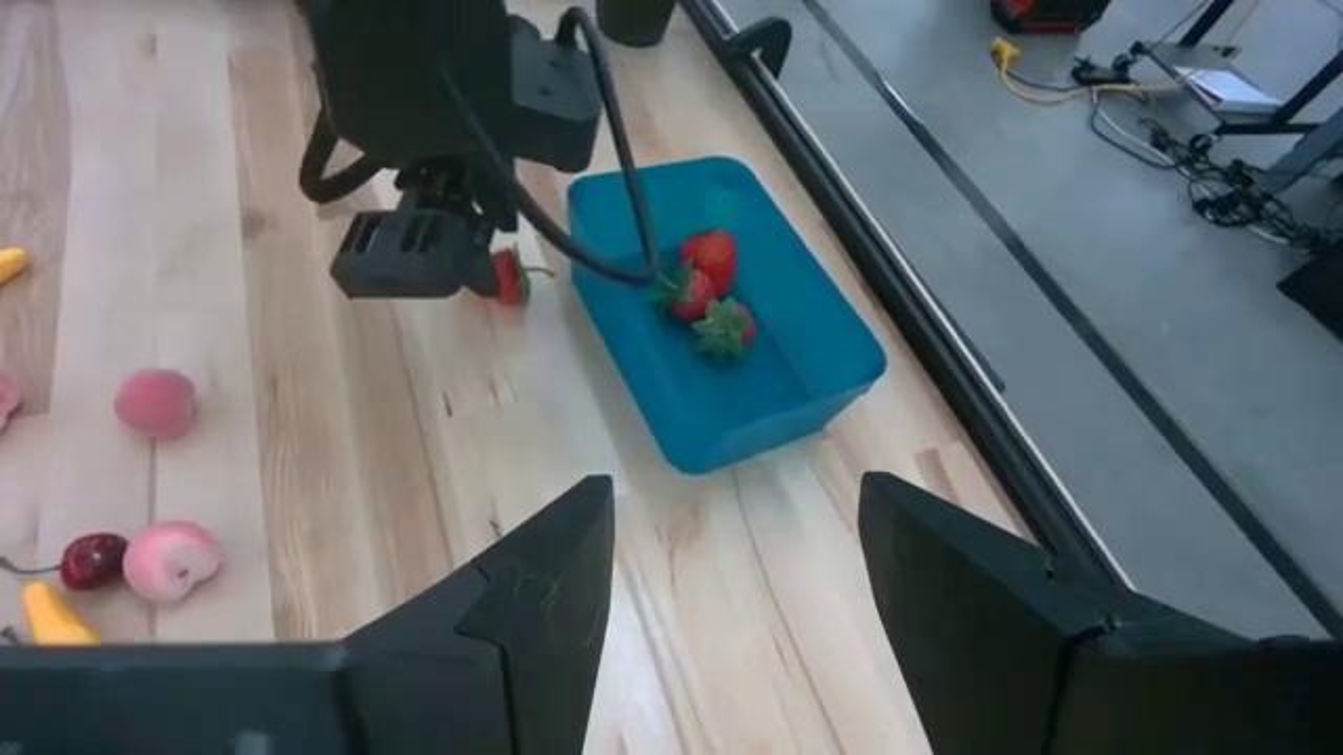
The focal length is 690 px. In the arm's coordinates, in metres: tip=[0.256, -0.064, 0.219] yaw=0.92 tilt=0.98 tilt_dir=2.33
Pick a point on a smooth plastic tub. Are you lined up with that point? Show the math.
Smooth plastic tub: at (808, 368)
Spot straight below the gripper: (577, 722)
Offset right in the image ≈ 0.127 m
Offset up in the image ≈ 0.203 m
Image right, in the arm's axes = (cos(yaw), sin(yaw)) = (cos(0.92), sin(0.92)) = (0.606, 0.796)
Image up, in the arm's axes = (-sin(yaw), cos(yaw)) = (-0.796, 0.606)
Move = offset right × image right + offset up × image up = 0.127 × (0.606, 0.796) + 0.203 × (-0.796, 0.606) = (-0.085, 0.224) m
New position = tip + move = (0.256, -0.064) + (-0.085, 0.224) = (0.171, 0.160) m
Distance to move = √((-0.085)² + 0.224²) = 0.240 m
Lined up (within 0.02 m)? 0.240 ≥ 0.02, so no
